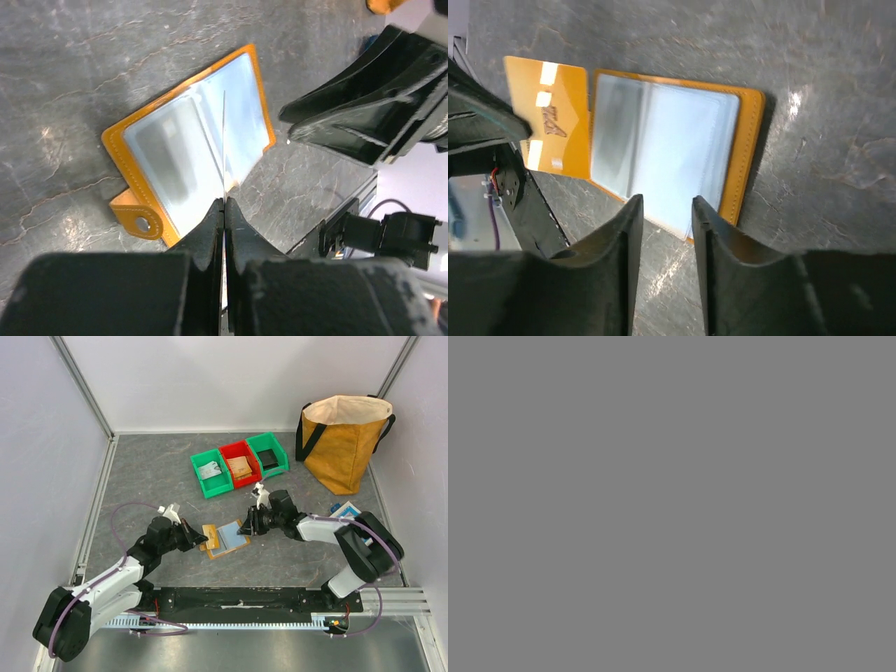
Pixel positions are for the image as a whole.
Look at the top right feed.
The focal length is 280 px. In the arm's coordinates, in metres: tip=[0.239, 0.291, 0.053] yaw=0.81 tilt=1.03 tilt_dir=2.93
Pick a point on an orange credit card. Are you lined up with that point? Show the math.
Orange credit card: pixel (546, 115)
Going straight down, the gripper lands at: (698, 194)
Gap right in the image ~ -0.090 m
Gap up in the image ~ 0.052 m
Image right, in the arm's axes = (cos(yaw), sin(yaw)) = (cos(0.81), sin(0.81)) = (0.689, 0.724)
Image up, in the arm's axes = (-sin(yaw), cos(yaw)) = (-0.724, 0.689)
Move = gap right * image right + gap up * image up = -0.090 * (0.689, 0.724) + 0.052 * (-0.724, 0.689) = (-0.100, -0.029) m
New position = tip + move = (0.239, 0.291) + (-0.100, -0.029) = (0.139, 0.262) m
Length of the move = sqrt((-0.100)**2 + (-0.029)**2) = 0.104 m
Lined up (within 0.02 m)? 0.104 >= 0.02, so no
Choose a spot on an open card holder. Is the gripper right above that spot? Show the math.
Open card holder: pixel (665, 154)
Going straight down, the gripper lands at: (698, 194)
Gap right in the image ~ -0.027 m
Gap up in the image ~ 0.025 m
Image right, in the arm's axes = (cos(yaw), sin(yaw)) = (cos(0.81), sin(0.81)) = (0.689, 0.724)
Image up, in the arm's axes = (-sin(yaw), cos(yaw)) = (-0.724, 0.689)
Move = gap right * image right + gap up * image up = -0.027 * (0.689, 0.724) + 0.025 * (-0.724, 0.689) = (-0.037, -0.002) m
New position = tip + move = (0.239, 0.291) + (-0.037, -0.002) = (0.202, 0.289) m
Length of the move = sqrt((-0.037)**2 + (-0.002)**2) = 0.037 m
Lined up (within 0.02 m)? 0.037 >= 0.02, so no
